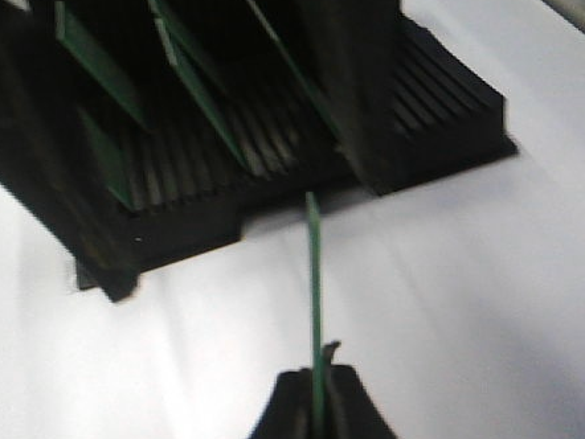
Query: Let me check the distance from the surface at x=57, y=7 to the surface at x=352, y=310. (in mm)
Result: 254
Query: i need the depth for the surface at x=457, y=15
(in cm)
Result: 52.0
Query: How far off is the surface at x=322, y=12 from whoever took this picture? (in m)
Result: 0.140
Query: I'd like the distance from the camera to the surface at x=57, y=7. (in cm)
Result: 40.2
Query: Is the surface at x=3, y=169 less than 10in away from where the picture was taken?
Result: yes
